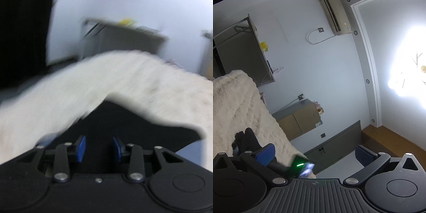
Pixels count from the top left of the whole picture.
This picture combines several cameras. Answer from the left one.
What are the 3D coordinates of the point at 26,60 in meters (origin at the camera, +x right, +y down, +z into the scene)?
(-0.858, -0.515, 1.125)

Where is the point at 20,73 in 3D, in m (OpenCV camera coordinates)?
(-0.942, -0.372, 1.150)

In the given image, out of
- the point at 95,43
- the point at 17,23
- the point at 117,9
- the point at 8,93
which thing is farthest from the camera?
the point at 95,43

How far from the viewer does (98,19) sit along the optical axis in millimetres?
1295

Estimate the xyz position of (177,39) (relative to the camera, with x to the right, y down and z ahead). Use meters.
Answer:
(0.899, -0.836, 1.258)

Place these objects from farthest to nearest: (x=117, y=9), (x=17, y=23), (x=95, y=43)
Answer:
(x=95, y=43)
(x=117, y=9)
(x=17, y=23)

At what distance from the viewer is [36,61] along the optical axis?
1263 mm

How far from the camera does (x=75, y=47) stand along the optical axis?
6.376 ft

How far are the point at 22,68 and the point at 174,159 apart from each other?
59.18 inches

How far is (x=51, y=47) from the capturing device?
156.1cm

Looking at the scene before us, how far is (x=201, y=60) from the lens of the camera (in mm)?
1244

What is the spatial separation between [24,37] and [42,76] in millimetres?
605

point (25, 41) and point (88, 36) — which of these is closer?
point (25, 41)

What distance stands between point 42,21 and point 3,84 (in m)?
0.78

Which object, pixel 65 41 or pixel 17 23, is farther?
pixel 65 41

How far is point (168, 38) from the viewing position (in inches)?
51.32

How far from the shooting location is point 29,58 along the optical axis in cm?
114.0

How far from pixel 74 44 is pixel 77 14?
0.53 meters

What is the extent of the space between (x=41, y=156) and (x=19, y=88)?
142.5cm

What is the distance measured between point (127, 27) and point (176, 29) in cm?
63.6

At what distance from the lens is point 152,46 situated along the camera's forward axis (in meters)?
1.45

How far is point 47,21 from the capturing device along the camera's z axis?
1056 millimetres
